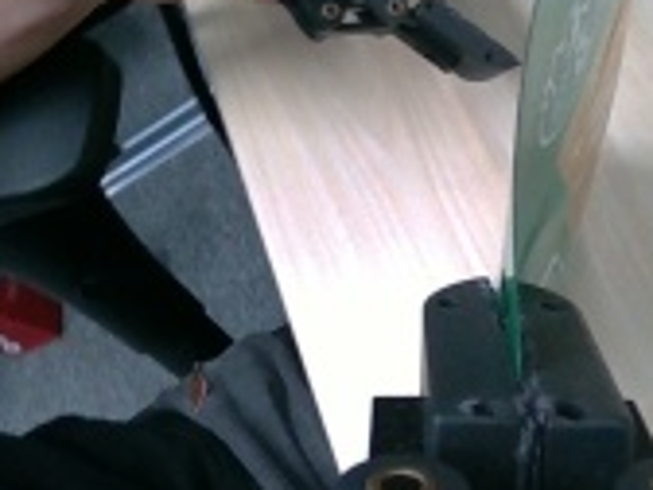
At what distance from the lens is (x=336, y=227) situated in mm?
360

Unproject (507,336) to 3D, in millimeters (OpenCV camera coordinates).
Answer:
(22, 11, 102)

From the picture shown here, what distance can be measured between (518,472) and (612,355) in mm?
217

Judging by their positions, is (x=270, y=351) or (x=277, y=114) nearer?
(x=277, y=114)

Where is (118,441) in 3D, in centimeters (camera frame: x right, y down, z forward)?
(-10.9, 10.4, 45.6)

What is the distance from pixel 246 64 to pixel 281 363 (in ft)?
0.528

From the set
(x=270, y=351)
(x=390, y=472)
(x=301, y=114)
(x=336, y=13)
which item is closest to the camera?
(x=390, y=472)

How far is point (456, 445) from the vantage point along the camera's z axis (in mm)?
80

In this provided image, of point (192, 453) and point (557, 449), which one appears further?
point (192, 453)

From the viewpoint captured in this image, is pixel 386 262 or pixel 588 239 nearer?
pixel 588 239

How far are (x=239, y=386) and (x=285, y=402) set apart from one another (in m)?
0.028

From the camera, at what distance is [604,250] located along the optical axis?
0.296m

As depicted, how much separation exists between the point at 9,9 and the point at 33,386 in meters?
1.160

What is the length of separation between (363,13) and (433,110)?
3.27 inches

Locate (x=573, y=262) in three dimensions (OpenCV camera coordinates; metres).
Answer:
(0.090, 0.006, 0.300)

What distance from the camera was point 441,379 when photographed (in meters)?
0.089

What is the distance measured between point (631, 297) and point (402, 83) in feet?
0.469

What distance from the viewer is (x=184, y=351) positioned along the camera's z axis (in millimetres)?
594

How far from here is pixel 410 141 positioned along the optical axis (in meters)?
0.357

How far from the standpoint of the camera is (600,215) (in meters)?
0.302

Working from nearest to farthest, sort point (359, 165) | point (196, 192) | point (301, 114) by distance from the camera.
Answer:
point (359, 165), point (301, 114), point (196, 192)

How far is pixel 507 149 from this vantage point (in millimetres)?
333

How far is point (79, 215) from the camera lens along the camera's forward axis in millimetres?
500
